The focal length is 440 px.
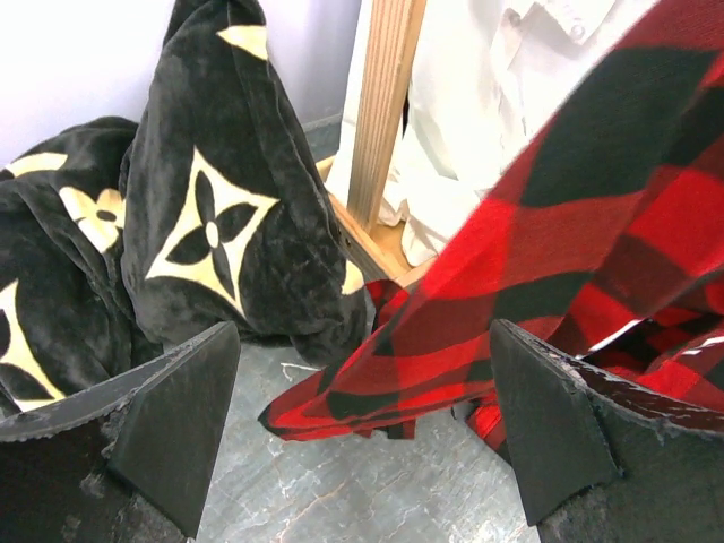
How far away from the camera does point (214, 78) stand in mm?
478

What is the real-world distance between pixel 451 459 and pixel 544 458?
404 mm

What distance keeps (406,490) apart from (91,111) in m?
0.610

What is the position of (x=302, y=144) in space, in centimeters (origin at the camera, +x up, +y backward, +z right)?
(16.1, -56.1, -8.4)

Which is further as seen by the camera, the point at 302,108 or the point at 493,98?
the point at 302,108

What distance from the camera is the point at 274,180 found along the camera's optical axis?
0.472 metres

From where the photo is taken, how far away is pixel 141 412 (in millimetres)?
85

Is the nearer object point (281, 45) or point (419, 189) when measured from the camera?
point (419, 189)

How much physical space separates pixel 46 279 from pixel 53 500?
46.7 cm

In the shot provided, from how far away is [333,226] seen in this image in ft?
1.699

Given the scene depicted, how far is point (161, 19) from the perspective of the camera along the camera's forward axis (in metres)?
0.530

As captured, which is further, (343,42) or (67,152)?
(343,42)

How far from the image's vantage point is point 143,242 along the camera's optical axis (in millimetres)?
445

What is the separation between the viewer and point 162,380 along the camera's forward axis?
0.307 ft

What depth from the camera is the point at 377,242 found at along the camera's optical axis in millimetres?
620

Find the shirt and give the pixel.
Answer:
(375,379)

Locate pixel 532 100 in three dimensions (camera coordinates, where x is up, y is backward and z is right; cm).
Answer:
(16.3, -41.8, 15.6)

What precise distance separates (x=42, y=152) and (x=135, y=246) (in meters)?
0.229
